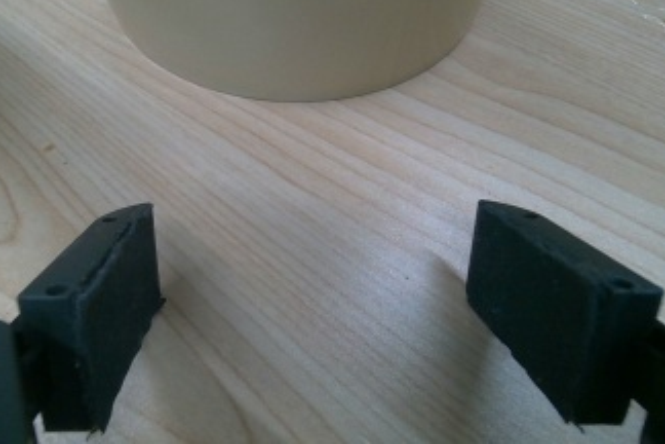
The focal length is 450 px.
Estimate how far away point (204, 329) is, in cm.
9.9
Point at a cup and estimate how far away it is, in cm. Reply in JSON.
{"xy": [276, 25], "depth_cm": 10.9}
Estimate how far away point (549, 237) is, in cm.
7.2
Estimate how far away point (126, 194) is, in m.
0.117
